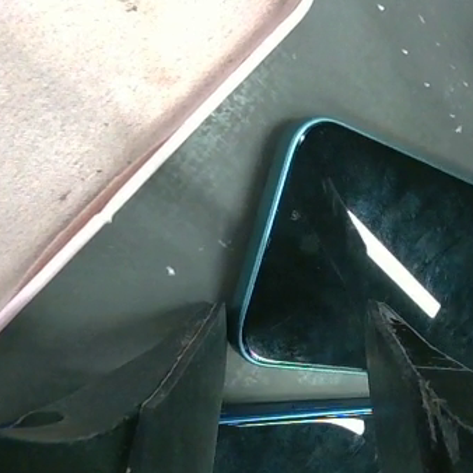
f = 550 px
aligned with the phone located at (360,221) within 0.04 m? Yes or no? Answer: yes
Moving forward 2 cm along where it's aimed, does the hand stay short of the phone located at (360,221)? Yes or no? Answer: yes
